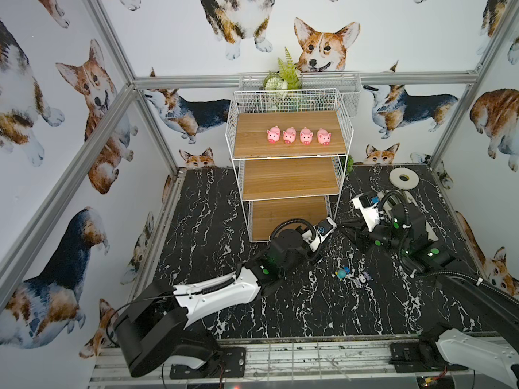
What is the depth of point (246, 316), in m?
0.836
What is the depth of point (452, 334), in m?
0.642
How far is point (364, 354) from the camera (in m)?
0.768
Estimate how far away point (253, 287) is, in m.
0.567
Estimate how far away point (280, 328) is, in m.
0.814
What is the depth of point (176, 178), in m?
1.248
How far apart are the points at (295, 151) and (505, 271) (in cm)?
78.7
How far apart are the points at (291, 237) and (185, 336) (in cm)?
29.2
